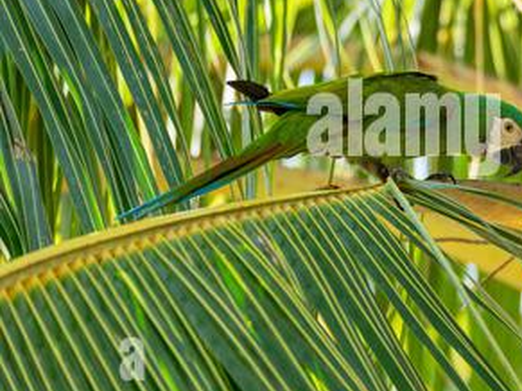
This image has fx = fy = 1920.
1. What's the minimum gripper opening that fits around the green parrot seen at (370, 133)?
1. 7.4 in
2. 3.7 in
2
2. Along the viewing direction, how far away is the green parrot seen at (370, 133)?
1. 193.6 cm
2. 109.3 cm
1
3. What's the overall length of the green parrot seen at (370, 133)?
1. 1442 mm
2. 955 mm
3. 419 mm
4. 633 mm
3
